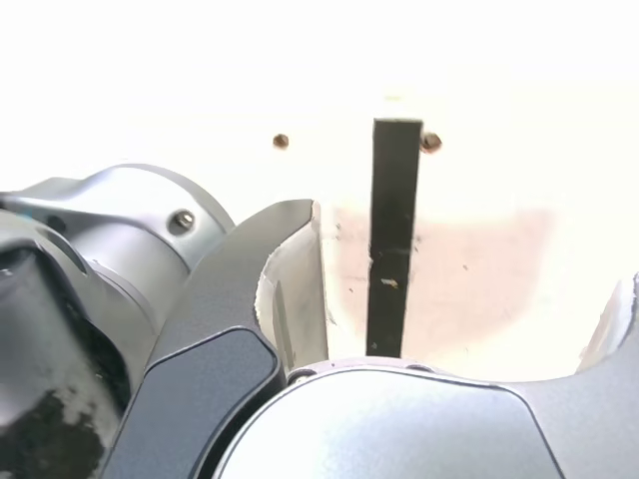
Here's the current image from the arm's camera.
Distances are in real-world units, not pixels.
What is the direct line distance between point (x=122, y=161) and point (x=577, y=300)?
About 232 mm.
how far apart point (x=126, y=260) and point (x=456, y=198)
About 145 mm apart.
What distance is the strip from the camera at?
Somewhere near 187 mm.
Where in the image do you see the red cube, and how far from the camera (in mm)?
I don't see any red cube in this image.
